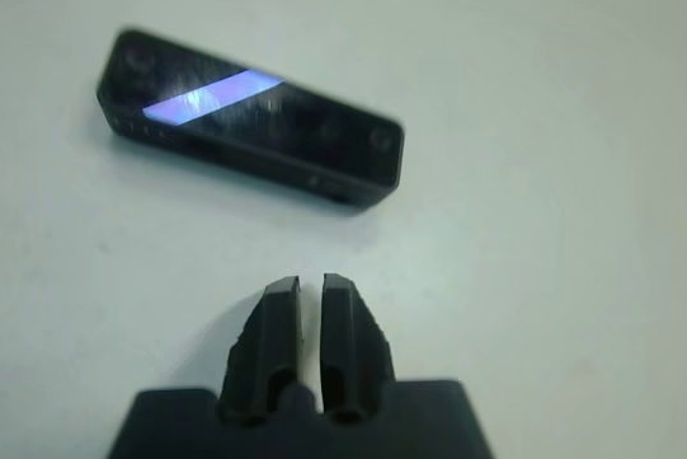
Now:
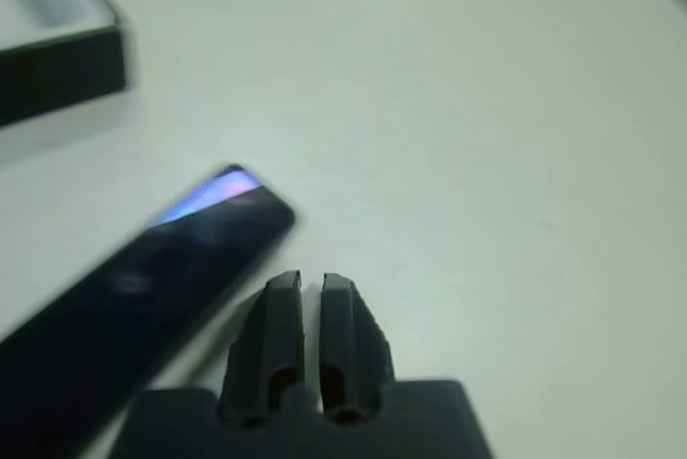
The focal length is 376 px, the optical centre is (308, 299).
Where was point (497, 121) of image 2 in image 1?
out of view
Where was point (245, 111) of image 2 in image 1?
out of view
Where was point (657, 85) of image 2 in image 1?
out of view
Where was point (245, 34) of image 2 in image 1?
out of view
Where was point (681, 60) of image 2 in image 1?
out of view
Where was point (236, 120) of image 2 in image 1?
out of view
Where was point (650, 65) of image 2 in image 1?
out of view
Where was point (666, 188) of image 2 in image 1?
out of view
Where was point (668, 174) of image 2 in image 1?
out of view
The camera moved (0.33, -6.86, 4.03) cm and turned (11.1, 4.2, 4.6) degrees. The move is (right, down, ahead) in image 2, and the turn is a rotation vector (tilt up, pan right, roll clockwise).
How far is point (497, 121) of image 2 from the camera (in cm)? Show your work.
Match in image 1: out of view, so can't triangulate
Depth by eye ≈ 17.6 cm
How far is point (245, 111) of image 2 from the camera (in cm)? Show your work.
Match in image 1: out of view, so can't triangulate
Depth by eye ≈ 13.2 cm
